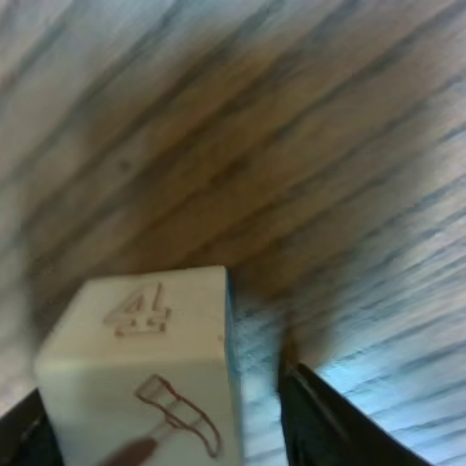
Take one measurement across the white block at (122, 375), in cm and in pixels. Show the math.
True size ≈ 3.2 cm
Edge pixels: (39, 384), (230, 365)
Size in pixels = √((230 - 39)² + (384 - 365)²) = 192 px
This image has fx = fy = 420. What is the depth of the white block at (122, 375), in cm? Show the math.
Depth = focal length · true size / size in pixels = 420 · 3.2 / 192 = 7.0 cm
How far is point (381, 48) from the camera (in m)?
0.07
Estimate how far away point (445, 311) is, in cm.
8.7
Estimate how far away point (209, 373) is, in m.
0.07
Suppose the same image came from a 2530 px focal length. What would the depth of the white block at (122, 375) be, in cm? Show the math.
Depth = focal length · true size / size in pixels = 2530 · 3.2 / 192 = 42.2 cm
